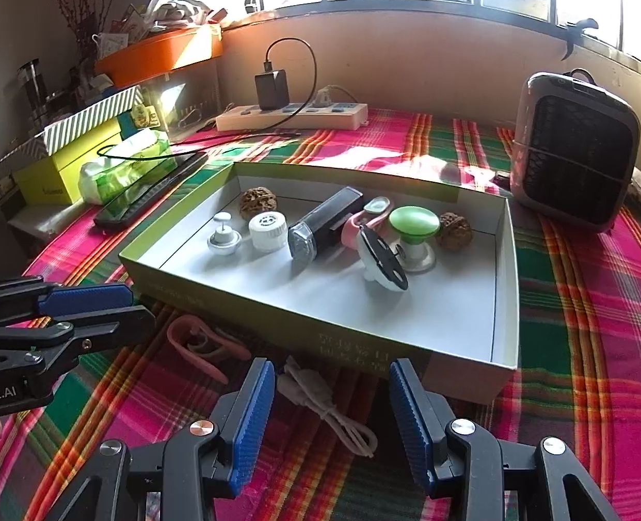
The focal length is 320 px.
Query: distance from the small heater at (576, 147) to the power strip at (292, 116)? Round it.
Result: approx. 38 centimetres
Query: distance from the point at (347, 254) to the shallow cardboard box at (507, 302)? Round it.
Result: approx. 11 centimetres
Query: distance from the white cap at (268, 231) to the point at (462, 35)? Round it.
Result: approx. 49 centimetres
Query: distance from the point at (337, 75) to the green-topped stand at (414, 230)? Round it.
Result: approx. 49 centimetres
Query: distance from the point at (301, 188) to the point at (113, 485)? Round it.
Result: approx. 26 centimetres
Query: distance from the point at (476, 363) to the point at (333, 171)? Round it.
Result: approx. 19 centimetres
